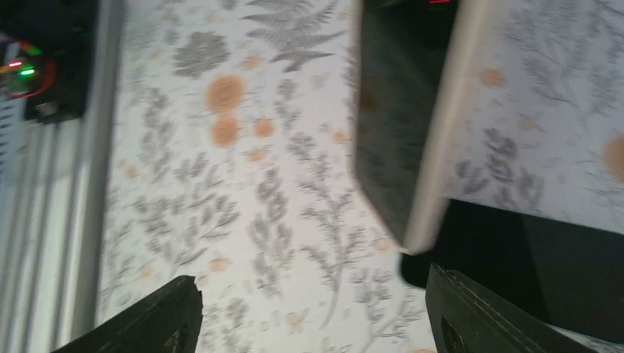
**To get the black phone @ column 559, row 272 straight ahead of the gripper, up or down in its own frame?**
The gripper should go down.

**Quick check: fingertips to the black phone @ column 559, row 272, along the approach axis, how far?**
Approximately 0.097 meters.

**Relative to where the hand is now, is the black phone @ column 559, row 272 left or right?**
My answer: right.

